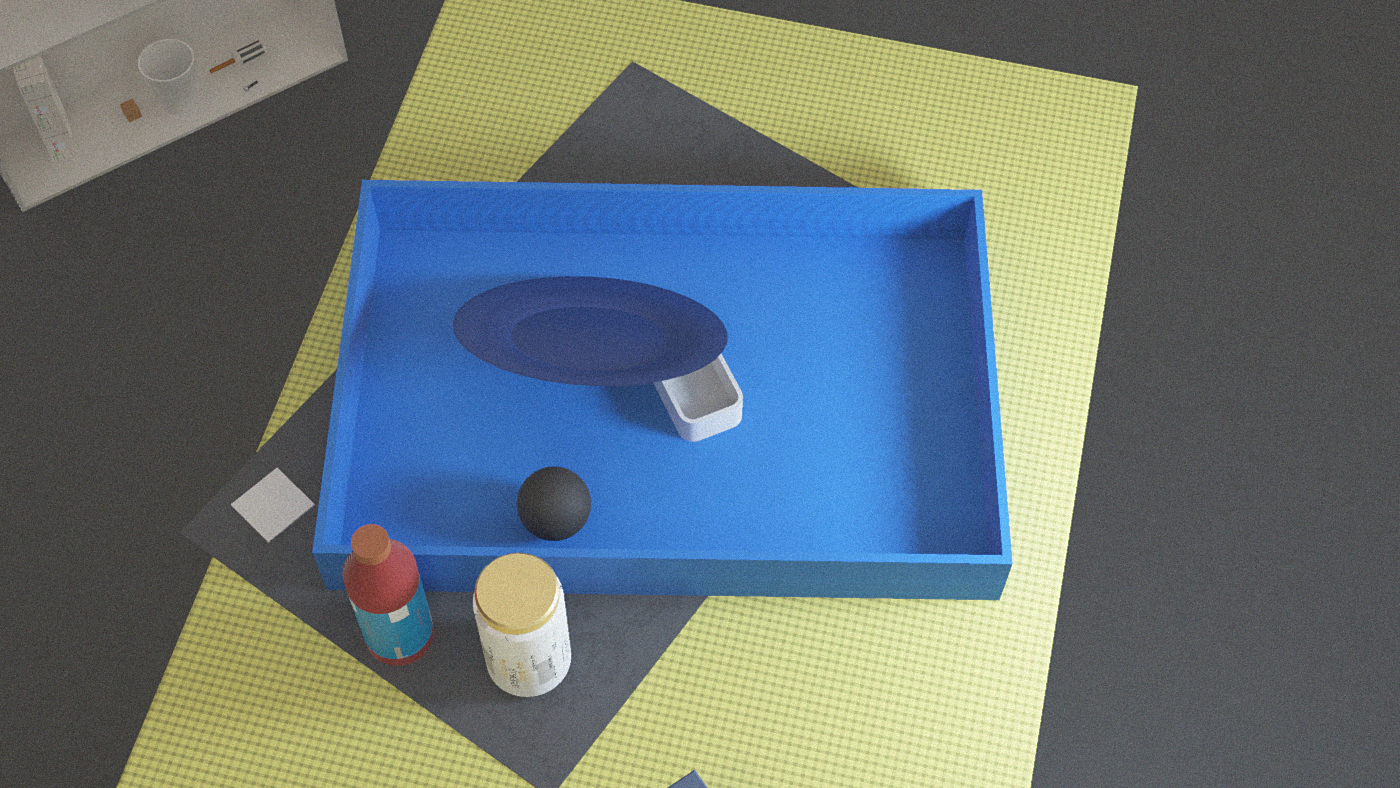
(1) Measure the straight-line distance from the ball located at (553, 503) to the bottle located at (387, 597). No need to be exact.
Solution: 0.2 m
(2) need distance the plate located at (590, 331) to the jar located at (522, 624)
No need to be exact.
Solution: 0.3 m
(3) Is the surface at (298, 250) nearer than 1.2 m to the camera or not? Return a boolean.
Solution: false
